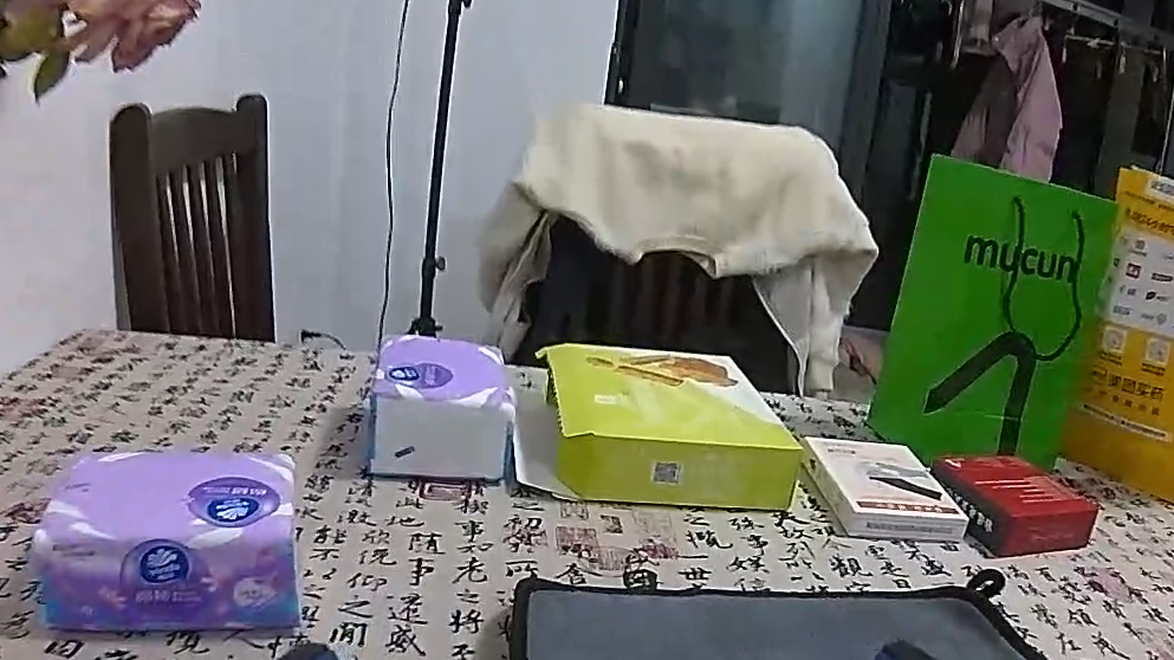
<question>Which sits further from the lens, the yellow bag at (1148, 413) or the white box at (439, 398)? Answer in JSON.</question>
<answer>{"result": "yellow bag"}</answer>
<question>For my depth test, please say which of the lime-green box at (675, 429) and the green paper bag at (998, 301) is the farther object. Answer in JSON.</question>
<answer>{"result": "green paper bag"}</answer>
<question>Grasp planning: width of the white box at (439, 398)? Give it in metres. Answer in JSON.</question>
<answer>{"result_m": 0.10}</answer>
